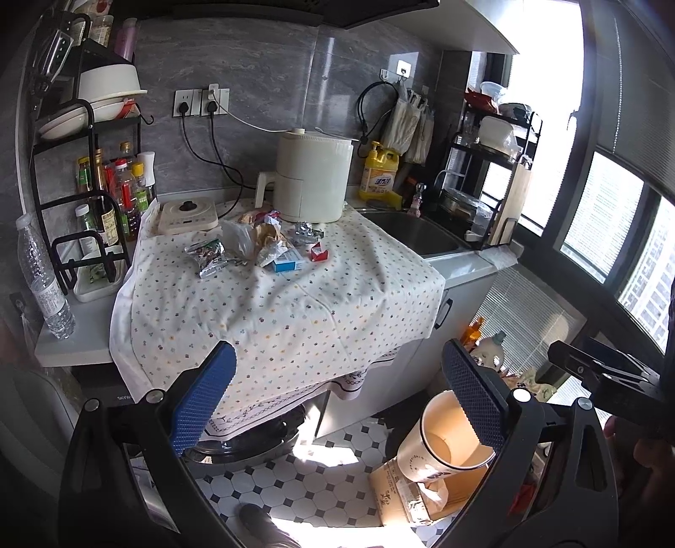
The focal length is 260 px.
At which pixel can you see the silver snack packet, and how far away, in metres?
(207, 257), 0.478 metres

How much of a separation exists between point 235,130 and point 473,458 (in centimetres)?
120.0

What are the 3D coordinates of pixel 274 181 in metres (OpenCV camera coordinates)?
(-0.183, -0.257, 0.712)

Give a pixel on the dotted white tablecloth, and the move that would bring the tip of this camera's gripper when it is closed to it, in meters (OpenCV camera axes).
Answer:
(270, 308), offset (-0.112, 0.030, 0.293)

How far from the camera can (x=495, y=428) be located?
6.2cm

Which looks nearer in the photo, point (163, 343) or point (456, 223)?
point (163, 343)

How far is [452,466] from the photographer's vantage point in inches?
16.82

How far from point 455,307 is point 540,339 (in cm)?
48.1

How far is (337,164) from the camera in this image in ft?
2.17

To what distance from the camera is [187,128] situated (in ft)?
2.00

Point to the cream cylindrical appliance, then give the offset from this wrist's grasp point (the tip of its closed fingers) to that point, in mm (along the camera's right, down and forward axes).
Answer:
[310, 175], offset (-70, -283, 520)

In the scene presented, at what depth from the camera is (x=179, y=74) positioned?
1.606 ft

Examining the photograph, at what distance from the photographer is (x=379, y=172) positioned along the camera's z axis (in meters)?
0.95

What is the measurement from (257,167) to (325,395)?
0.77 metres

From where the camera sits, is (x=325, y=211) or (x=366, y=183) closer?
(x=325, y=211)

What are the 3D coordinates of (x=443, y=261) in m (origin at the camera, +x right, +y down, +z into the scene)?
(0.300, -0.023, 0.691)

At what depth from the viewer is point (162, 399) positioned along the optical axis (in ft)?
0.21

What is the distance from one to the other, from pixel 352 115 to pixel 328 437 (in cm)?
138.1

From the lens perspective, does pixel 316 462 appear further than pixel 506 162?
Yes

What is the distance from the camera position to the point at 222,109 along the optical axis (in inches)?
24.56

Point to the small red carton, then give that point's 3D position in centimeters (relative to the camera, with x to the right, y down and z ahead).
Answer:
(319, 253), at (-4.2, -3.7, 59.5)
